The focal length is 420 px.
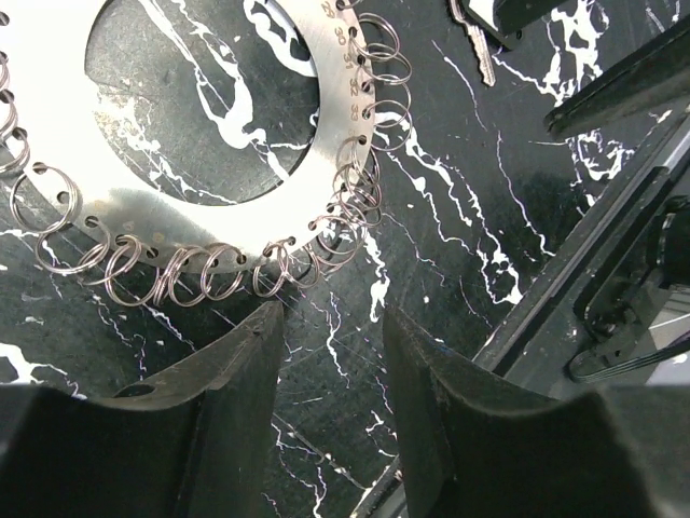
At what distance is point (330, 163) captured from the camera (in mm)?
185

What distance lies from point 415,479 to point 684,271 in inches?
11.91

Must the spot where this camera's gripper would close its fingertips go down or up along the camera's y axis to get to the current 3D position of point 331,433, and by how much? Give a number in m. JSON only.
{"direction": "down", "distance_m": 0.066}

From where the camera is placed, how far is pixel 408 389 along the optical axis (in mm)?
94

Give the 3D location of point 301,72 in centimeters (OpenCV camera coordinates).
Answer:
(-1.5, -7.9, 17.6)

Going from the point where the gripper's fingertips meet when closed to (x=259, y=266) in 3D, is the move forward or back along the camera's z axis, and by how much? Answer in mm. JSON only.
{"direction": "forward", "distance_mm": 28}

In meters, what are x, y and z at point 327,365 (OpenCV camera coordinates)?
(-0.005, 0.049, 0.202)

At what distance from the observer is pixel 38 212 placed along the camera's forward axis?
143mm

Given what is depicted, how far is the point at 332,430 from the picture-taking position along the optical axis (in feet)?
0.69

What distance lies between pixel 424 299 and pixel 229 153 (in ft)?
0.40

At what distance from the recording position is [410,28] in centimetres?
19.5

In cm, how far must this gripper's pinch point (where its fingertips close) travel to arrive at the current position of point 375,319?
6.5

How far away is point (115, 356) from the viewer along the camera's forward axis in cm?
16.1

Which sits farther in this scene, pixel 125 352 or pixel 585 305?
pixel 585 305

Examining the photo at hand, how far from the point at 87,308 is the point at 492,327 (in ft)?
0.68

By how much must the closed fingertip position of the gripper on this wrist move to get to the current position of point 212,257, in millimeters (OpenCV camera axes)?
(-47, -20, 18)

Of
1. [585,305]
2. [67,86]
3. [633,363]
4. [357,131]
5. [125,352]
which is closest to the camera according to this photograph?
[67,86]

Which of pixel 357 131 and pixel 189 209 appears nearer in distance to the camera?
pixel 189 209

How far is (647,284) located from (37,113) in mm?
369

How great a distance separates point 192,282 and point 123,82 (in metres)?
0.08

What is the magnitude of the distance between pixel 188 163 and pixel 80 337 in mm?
76

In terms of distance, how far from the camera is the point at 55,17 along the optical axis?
136 millimetres

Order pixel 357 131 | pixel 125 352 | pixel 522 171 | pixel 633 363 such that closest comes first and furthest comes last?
pixel 125 352 → pixel 357 131 → pixel 522 171 → pixel 633 363

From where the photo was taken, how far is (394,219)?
206mm

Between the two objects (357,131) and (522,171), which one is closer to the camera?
(357,131)

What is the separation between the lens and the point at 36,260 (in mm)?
145

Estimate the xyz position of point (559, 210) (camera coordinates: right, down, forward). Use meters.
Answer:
(0.137, -0.032, 0.258)
